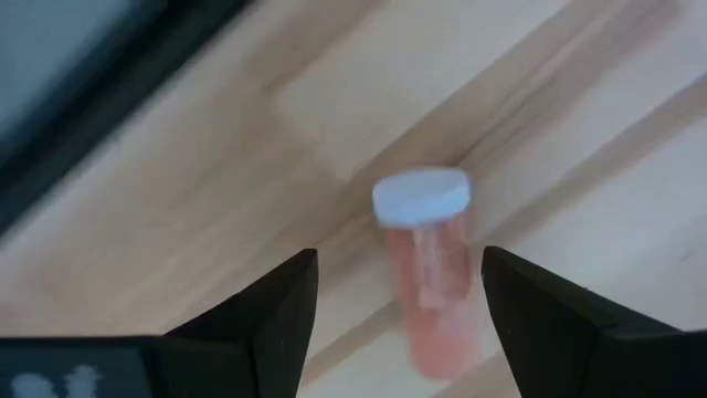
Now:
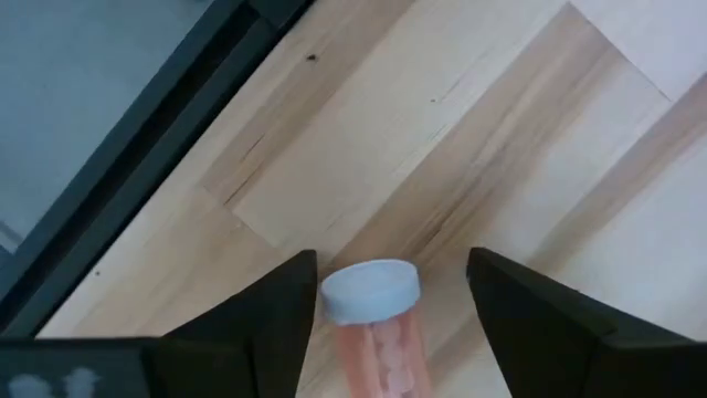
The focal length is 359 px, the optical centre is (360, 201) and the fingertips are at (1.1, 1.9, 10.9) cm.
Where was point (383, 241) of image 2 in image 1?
[428, 144]
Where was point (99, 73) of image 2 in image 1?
out of view
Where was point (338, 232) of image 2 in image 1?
[381, 135]
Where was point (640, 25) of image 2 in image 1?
out of view
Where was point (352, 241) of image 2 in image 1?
[393, 145]
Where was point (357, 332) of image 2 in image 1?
[406, 234]
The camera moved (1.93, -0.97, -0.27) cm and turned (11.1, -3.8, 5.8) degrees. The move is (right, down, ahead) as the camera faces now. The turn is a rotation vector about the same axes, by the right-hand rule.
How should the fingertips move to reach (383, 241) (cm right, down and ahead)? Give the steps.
In image 1: (428, 144)
Lens distortion: small
With the camera's turn undone = (428, 144) rotated by (-11.1, 3.8, -5.8) degrees = (449, 206)
Parallax in x = 449 - 383 = 66 px
Pixels from centre = 449 - 360 = 89 px
Depth = (focal length · move right - pixels from centre · move ahead) / parallax = (359 · 1.93 - 89 · (-0.27)) / 66 = (692.87 - (-24.03)) / 66 = 716.9 / 66 = 10.9 cm
Right of the camera = (x - centre x) · depth / focal length = (383 - 360) · 10.9 / 359 = 0.7 cm
Down from the camera = (y - centre y) · depth / focal length = (241 - 201) · 10.9 / 359 = 1.2 cm
From the fingertips = (right, down, depth) - fingertips = (0.7, 1.2, 10.9) - (1.1, 1.9, 10.9) = (-0.4, -0.7, 0.0) cm
Would closing now pinch that exact spot? yes
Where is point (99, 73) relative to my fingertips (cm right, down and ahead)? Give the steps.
In image 1: out of view, so can't triangulate
Estimated depth ≈ 10.3 cm
Right of the camera = (x - centre x) · depth / focal length = (99 - 360) · 10.3 / 359 = -7.5 cm
Down from the camera = (y - centre y) · depth / focal length = (73 - 201) · 10.3 / 359 = -3.7 cm
From the fingertips = (right, down, depth) - fingertips = (-7.5, -3.7, 10.3) - (1.1, 1.9, 10.9) = (-8.6, -5.6, -0.6) cm
Would closing now pinch that exact spot? no
